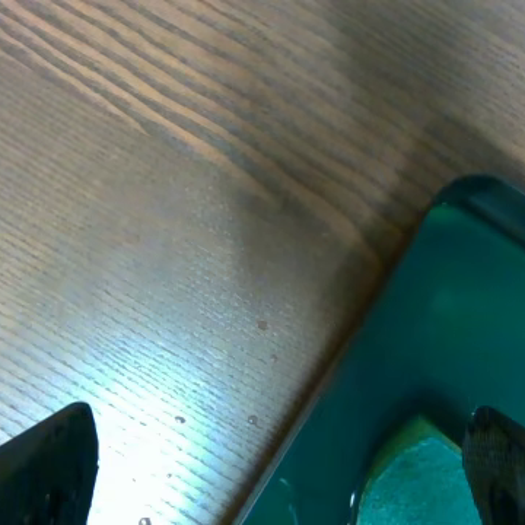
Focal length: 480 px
[INFO] the green tray near (519, 325) depth (from camera): 251 mm
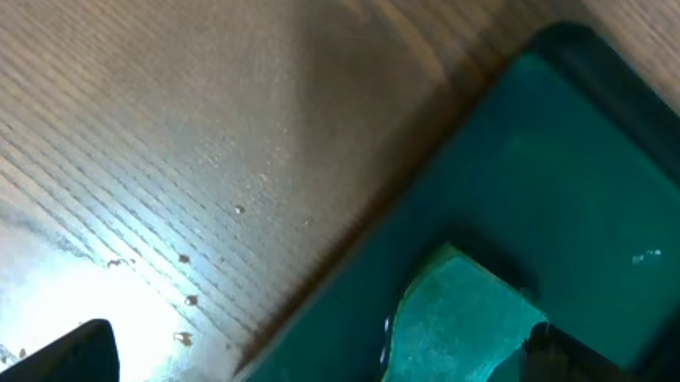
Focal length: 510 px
[INFO] the green sponge near (466, 319) depth (from camera): 253 mm
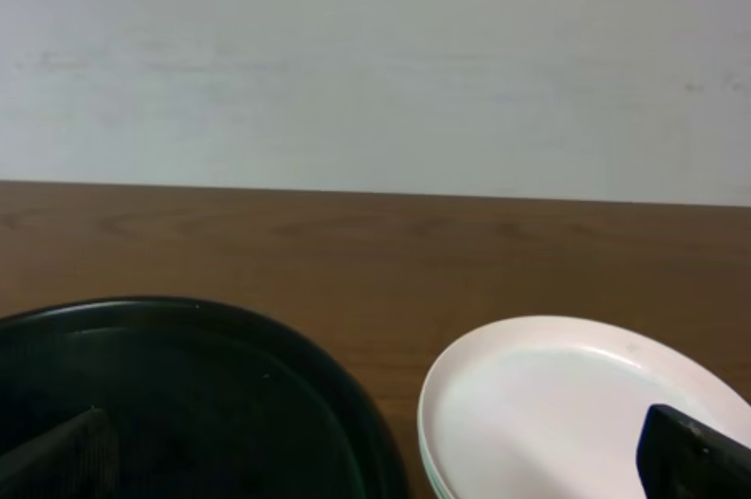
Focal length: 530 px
[INFO] the white plate near (544, 384) depth (from camera): 333 mm
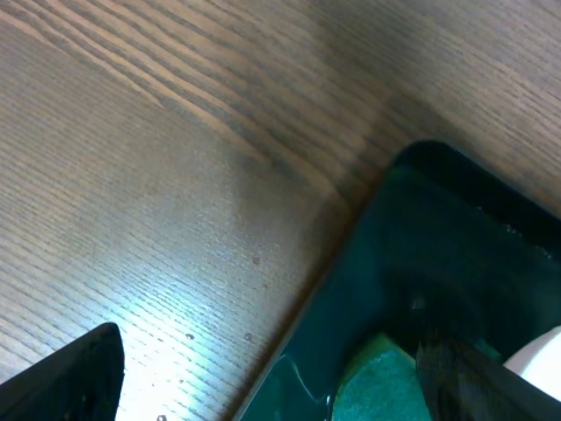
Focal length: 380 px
[INFO] the green tray near (459, 256) depth (from camera): 251 mm
